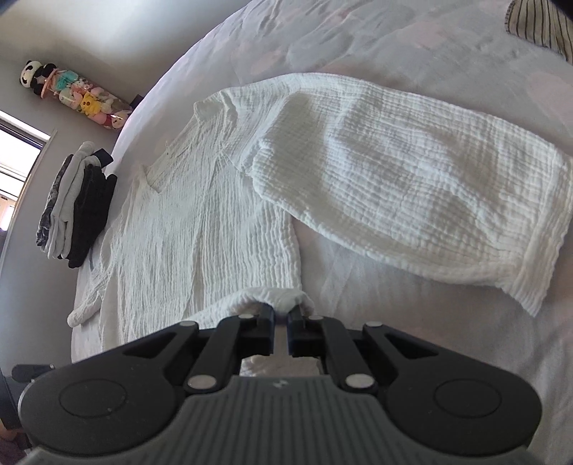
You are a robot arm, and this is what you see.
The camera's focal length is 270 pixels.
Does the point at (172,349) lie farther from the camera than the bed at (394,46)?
no
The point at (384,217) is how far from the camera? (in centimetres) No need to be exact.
20 cm
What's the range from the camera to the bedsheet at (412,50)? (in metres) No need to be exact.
0.23 m
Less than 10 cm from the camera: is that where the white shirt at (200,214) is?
no
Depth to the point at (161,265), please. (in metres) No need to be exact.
0.38 m
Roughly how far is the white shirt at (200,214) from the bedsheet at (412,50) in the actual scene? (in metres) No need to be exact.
0.35 m
